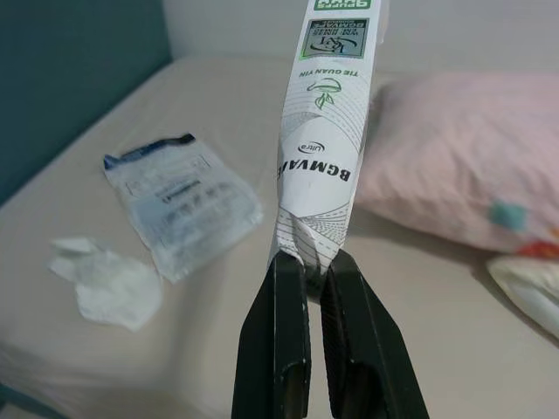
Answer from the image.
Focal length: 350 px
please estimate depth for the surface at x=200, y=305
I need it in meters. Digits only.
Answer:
0.444
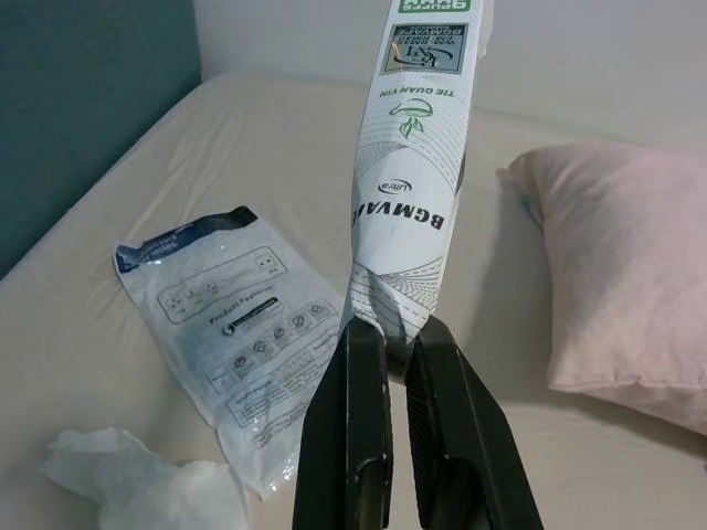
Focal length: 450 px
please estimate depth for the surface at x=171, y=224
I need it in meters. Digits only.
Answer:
0.584
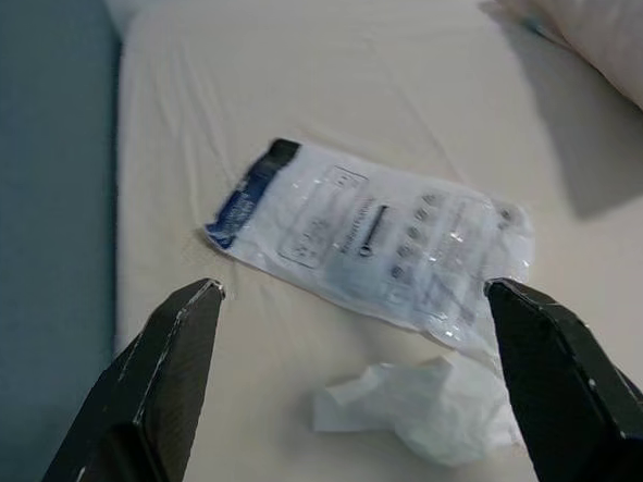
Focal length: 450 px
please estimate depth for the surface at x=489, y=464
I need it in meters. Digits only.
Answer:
0.364
